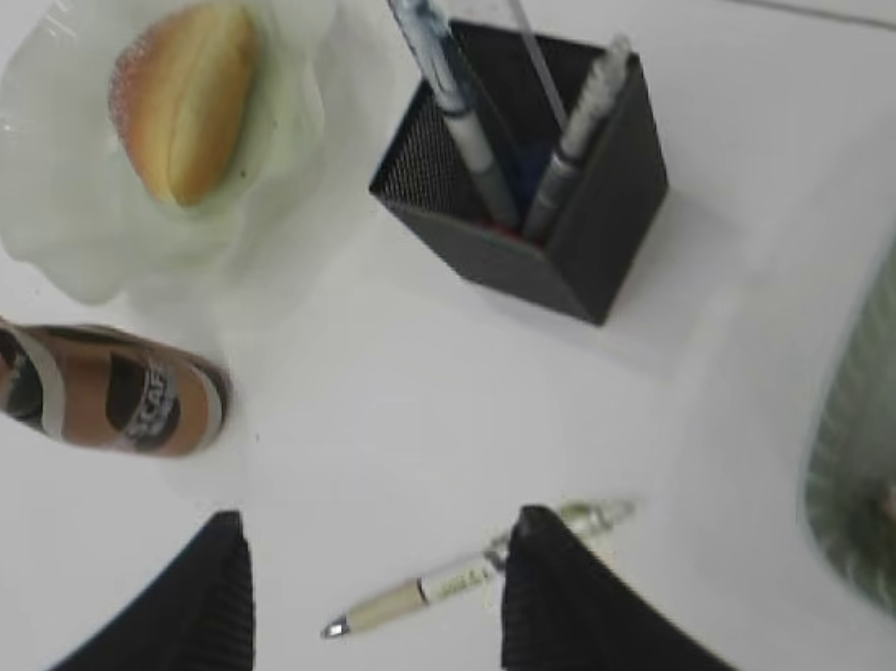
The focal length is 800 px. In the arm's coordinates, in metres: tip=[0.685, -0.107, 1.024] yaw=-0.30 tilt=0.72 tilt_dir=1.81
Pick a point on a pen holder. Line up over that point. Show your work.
Pen holder: pixel (529, 161)
Going straight down, the gripper lands at: (592, 512)
Error right in the image ≈ -0.020 m
Error up in the image ≈ 0.157 m
Image right, in the arm's axes = (cos(yaw), sin(yaw)) = (cos(-0.30), sin(-0.30)) = (0.955, -0.296)
Image up, in the arm's axes = (-sin(yaw), cos(yaw)) = (0.296, 0.955)
Move = error right * image right + error up * image up = -0.020 * (0.955, -0.296) + 0.157 * (0.296, 0.955) = (0.027, 0.156) m
New position = tip + move = (0.685, -0.107) + (0.027, 0.156) = (0.712, 0.049) m
Distance to move = sqrt(0.027^2 + 0.156^2) = 0.158 m
Lined up already (within 0.02 m)? 0.158 >= 0.02, so no
